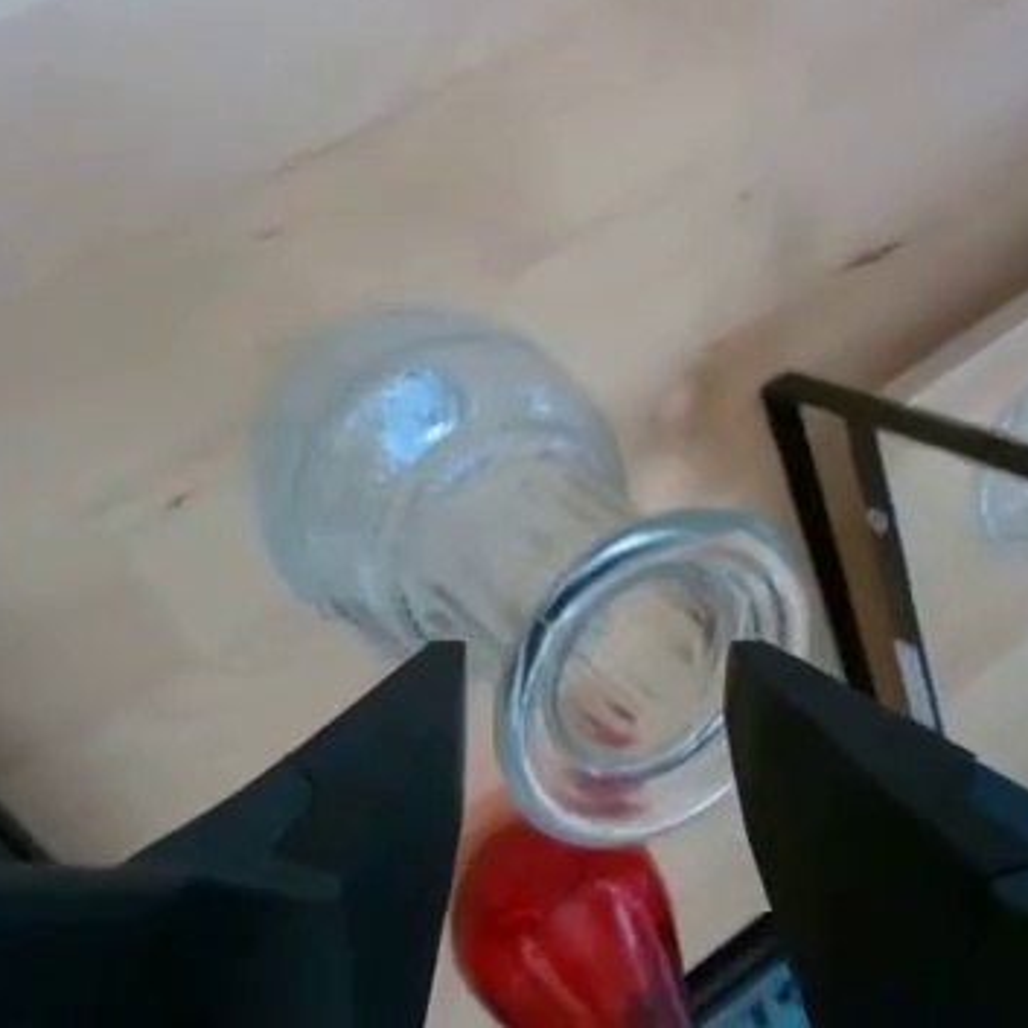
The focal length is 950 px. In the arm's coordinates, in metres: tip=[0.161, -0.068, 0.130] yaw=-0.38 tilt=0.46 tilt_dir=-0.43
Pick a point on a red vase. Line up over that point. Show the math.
Red vase: pixel (566, 939)
Where the gripper would land: (287, 398)
Gap right in the image ≈ 0.057 m
Gap up in the image ≈ -0.156 m
Image right, in the arm's axes = (cos(yaw), sin(yaw)) = (cos(-0.38), sin(-0.38)) = (0.929, -0.371)
Image up, in the arm's axes = (-sin(yaw), cos(yaw)) = (0.371, 0.929)
Move = gap right × image right + gap up × image up = 0.057 × (0.929, -0.371) + (-0.156) × (0.371, 0.929) = (-0.005, -0.166) m
Goal = tip + move = (0.161, -0.068) + (-0.005, -0.166) = (0.156, -0.234) m
Distance to move = √((-0.005)² + (-0.166)²) = 0.166 m
Lined up to begin with (within 0.02 m)? 0.166 ≥ 0.02, so no
